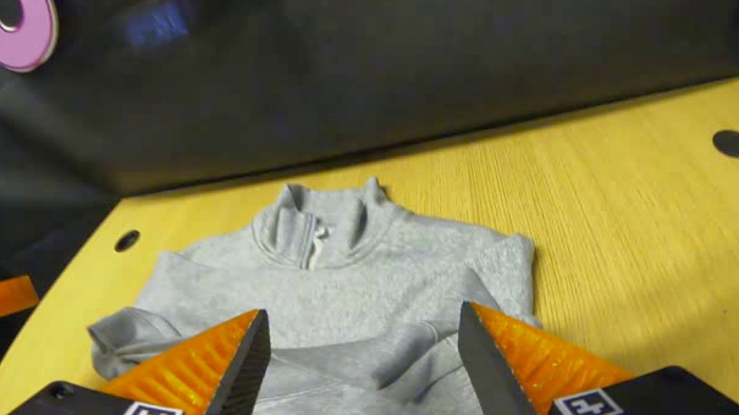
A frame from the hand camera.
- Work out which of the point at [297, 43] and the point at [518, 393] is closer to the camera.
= point at [518, 393]
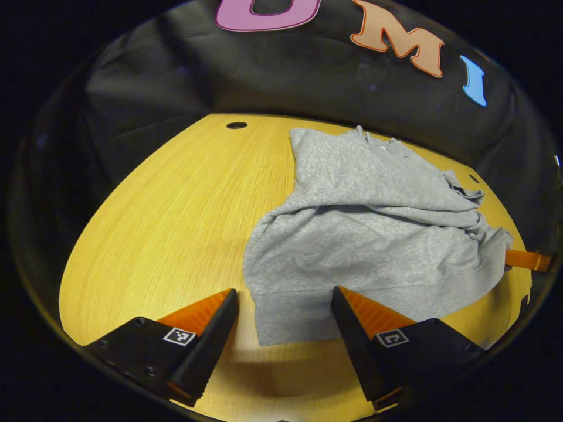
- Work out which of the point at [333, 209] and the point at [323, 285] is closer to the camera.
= point at [323, 285]
